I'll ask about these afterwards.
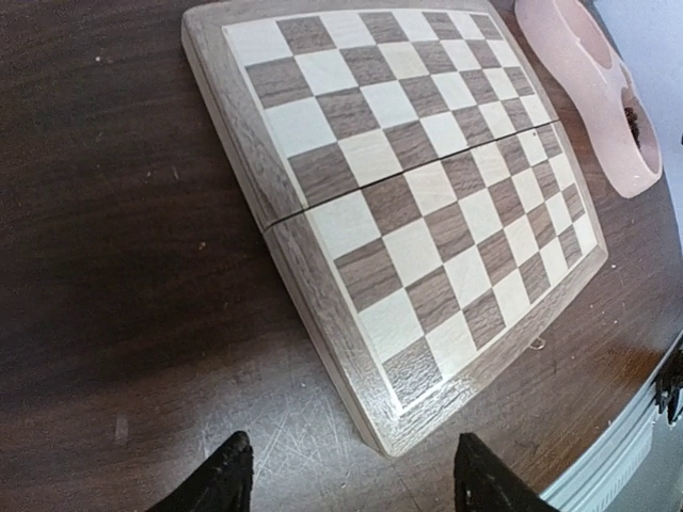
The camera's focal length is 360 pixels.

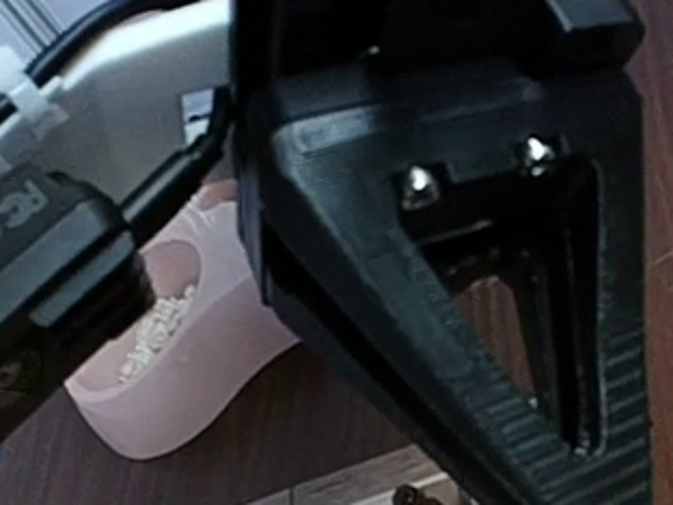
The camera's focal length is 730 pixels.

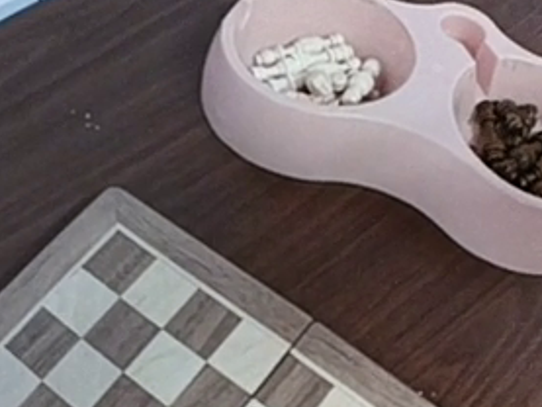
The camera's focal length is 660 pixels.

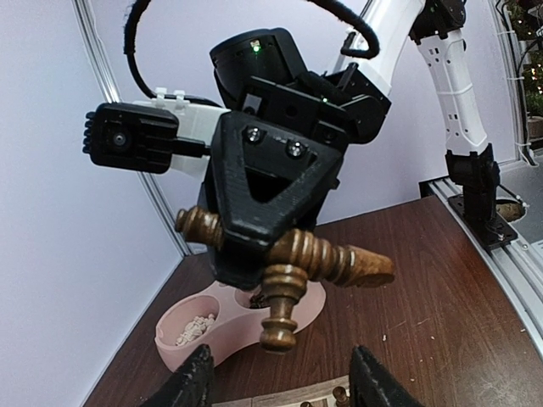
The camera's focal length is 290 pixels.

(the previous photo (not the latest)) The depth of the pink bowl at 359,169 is 42 centimeters.
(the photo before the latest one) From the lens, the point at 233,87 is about 41 centimeters away.
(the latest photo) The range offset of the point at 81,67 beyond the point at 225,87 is 38 centimeters.
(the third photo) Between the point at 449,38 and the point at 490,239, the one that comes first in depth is the point at 490,239.
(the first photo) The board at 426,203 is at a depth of 20 centimeters.
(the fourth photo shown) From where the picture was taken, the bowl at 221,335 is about 39 centimeters away.
